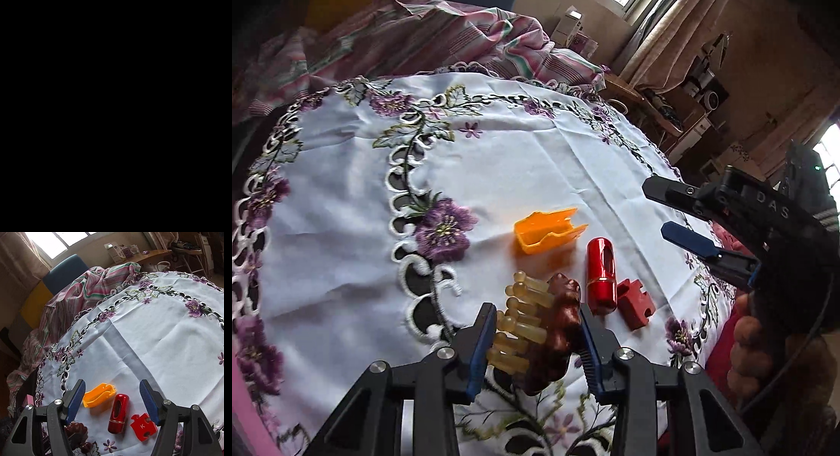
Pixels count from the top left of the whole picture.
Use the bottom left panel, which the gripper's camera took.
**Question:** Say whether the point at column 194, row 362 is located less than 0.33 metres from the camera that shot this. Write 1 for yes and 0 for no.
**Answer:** 1

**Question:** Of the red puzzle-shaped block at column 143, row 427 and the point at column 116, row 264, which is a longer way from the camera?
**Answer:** Checking the red puzzle-shaped block at column 143, row 427 against the point at column 116, row 264, the farther from the camera turns out to be the point at column 116, row 264.

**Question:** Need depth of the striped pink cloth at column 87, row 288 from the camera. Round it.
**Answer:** The striped pink cloth at column 87, row 288 appears at a camera distance of 0.43 metres.

